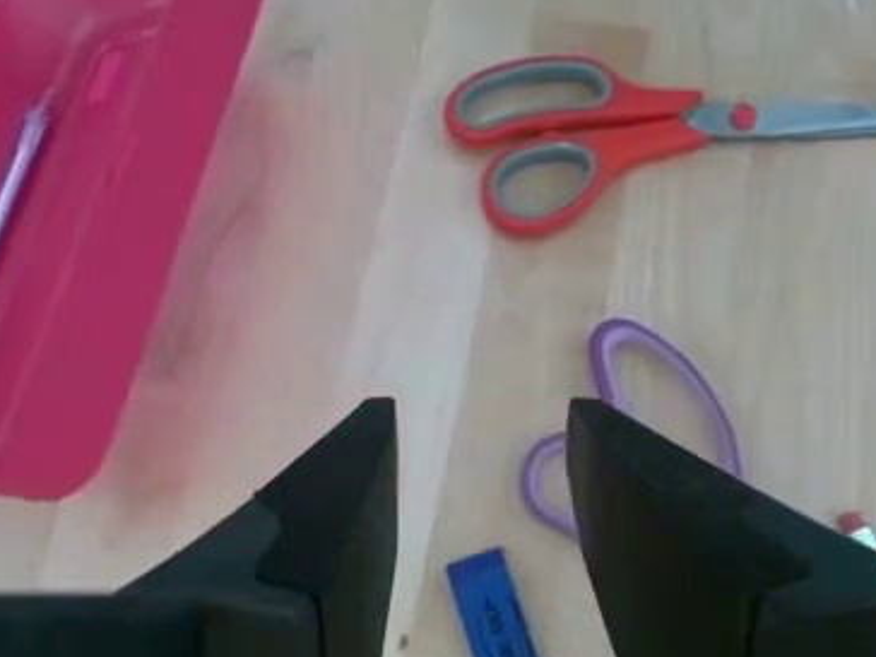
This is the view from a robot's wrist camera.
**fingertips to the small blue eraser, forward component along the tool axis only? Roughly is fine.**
about 11 centimeters

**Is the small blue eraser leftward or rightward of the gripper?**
right

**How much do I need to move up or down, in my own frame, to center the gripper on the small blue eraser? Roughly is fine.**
14 centimeters down

